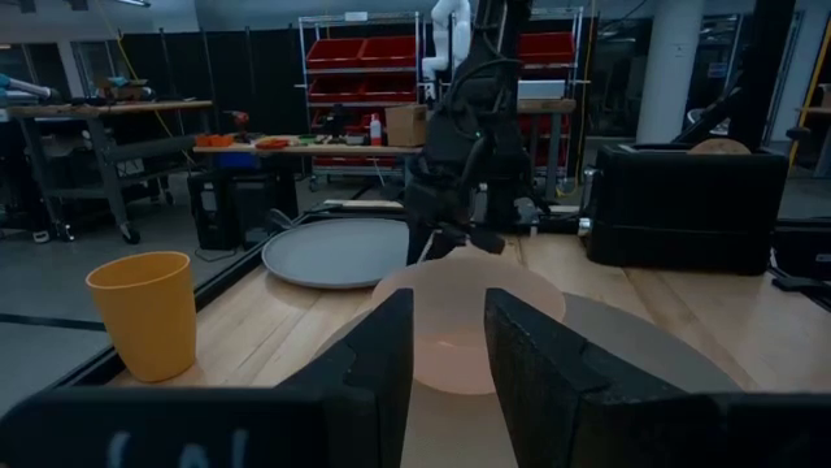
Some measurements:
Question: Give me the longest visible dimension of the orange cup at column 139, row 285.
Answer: about 119 mm

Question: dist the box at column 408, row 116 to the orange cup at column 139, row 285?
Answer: about 2644 mm

